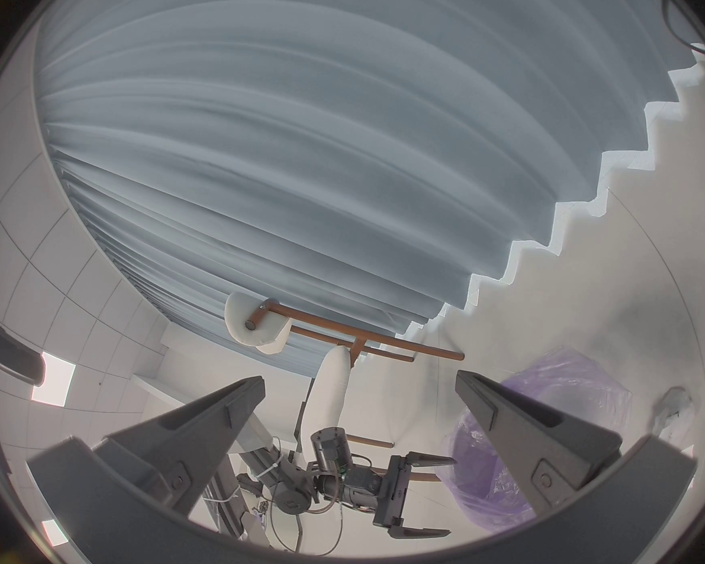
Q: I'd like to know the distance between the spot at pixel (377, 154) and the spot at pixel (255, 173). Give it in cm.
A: About 33.6cm.
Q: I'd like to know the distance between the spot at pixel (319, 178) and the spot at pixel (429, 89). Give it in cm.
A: About 31.3cm.
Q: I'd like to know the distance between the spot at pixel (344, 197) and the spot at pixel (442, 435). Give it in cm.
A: About 83.8cm.
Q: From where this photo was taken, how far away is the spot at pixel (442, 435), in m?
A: About 0.601m.
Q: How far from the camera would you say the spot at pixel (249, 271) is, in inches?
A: About 35.2in.
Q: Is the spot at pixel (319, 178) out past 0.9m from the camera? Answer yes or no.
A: No.
